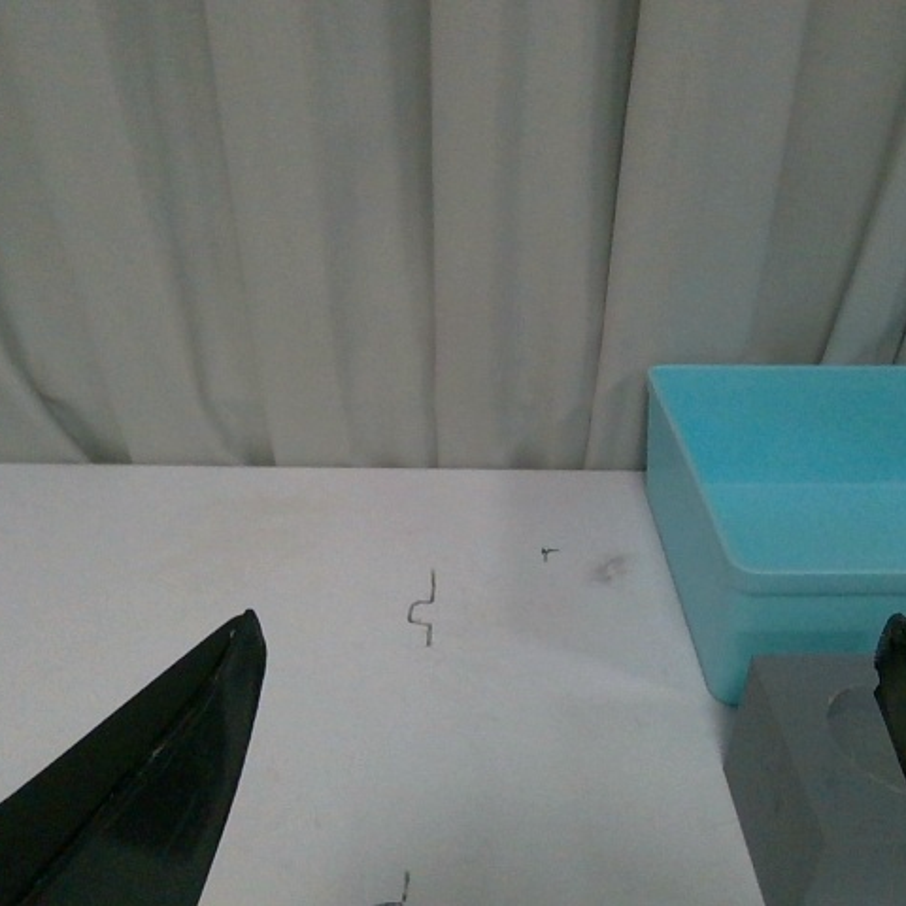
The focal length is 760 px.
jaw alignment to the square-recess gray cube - 115 millimeters right, 176 millimeters down.
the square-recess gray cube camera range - 273 millimeters.
